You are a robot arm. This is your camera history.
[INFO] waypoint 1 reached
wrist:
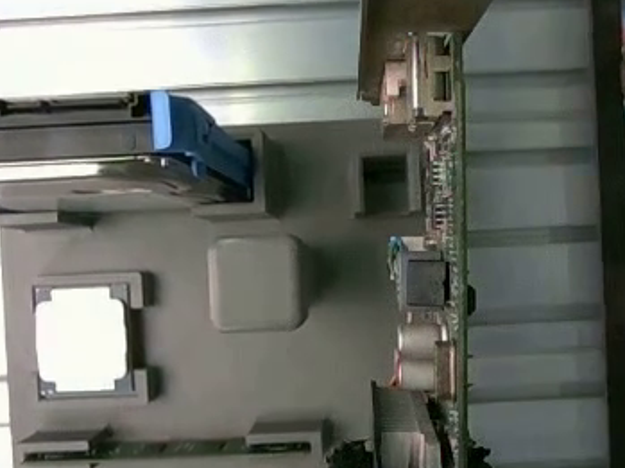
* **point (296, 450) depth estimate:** 329 mm.
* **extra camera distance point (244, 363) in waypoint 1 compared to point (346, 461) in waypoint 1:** 219 mm.
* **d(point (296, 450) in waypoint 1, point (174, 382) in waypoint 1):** 73 mm.
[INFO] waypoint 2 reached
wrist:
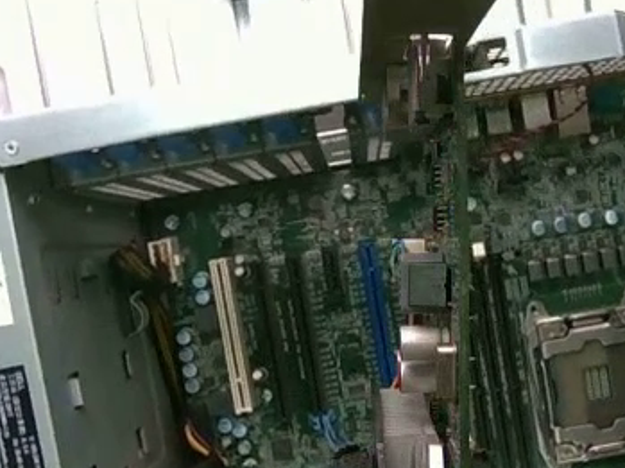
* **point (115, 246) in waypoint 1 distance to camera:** 362 mm.
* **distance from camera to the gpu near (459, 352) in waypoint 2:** 124 mm.
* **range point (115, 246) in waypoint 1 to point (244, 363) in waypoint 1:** 87 mm.
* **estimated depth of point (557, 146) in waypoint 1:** 348 mm.
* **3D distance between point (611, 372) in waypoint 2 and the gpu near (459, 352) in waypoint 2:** 297 mm.
